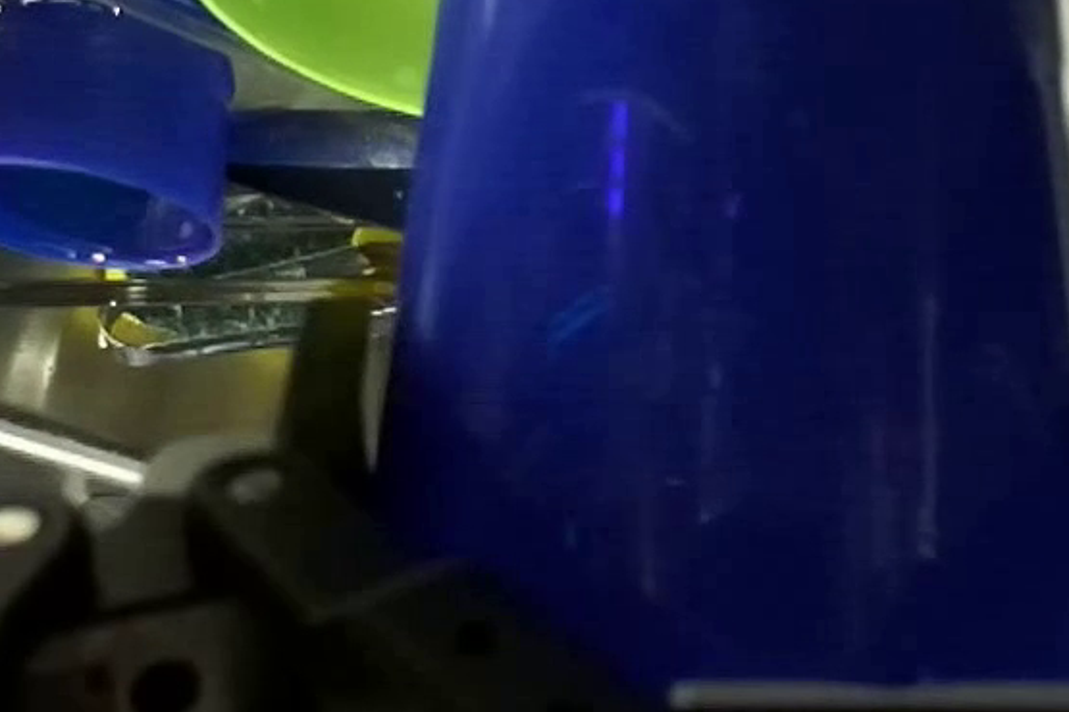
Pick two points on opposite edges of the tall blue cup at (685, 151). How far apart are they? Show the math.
Physical span ≈ 6.3 cm
Edges: (418, 154), (1061, 148)
Span in the image = √((1061 − 418)² + (154 − 148)²) = 643 px
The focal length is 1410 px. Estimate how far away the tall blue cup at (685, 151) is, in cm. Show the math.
Distance from the camera = focal length × physical span / span in the image = 1410 × 6.3 / 643 = 13.8 cm
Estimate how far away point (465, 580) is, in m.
0.097
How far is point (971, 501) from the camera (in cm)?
12.0
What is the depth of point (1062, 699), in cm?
9.6
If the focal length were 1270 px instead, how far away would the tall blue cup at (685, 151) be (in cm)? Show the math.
Distance from the camera = focal length × physical span / span in the image = 1270 × 6.3 / 643 = 12.4 cm
